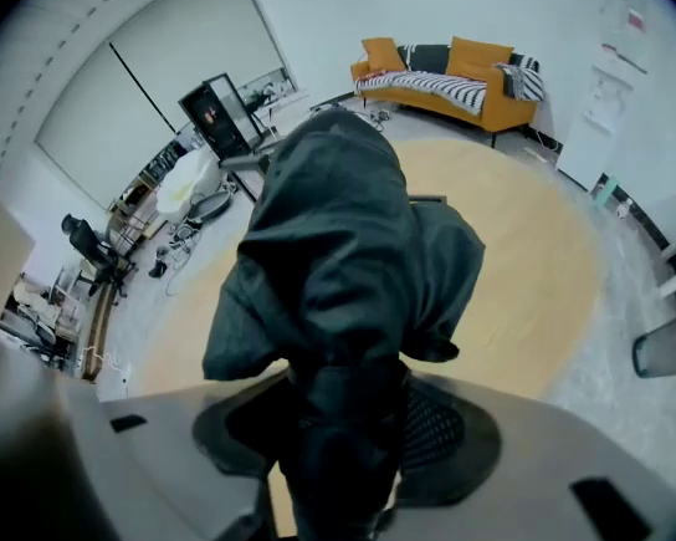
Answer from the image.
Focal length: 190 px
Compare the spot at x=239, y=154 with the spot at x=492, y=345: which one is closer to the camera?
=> spot at x=492, y=345
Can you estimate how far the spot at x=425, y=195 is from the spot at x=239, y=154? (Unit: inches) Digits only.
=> 102.5
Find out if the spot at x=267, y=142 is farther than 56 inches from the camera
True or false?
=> true
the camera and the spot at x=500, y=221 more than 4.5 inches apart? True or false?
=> true
